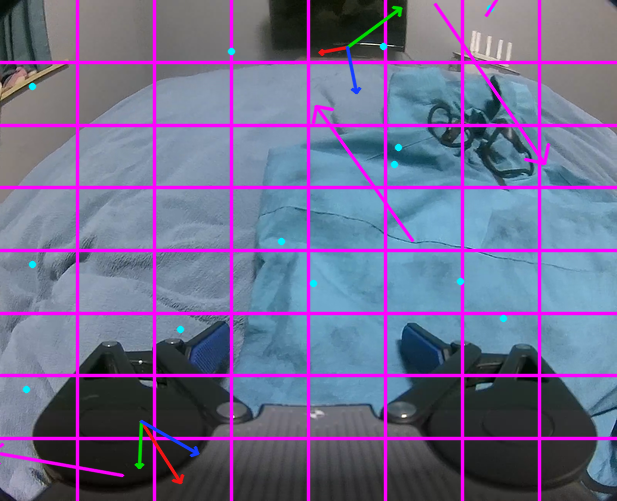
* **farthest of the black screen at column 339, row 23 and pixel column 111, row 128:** black screen at column 339, row 23
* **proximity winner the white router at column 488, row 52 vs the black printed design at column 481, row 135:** black printed design
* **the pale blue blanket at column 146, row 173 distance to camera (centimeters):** 34.6
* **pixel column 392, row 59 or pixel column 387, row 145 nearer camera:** pixel column 387, row 145
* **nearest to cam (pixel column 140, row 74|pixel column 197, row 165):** pixel column 197, row 165
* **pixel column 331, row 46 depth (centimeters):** 136.0
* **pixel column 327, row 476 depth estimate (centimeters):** 4.3
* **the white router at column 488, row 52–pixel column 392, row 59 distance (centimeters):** 69.4
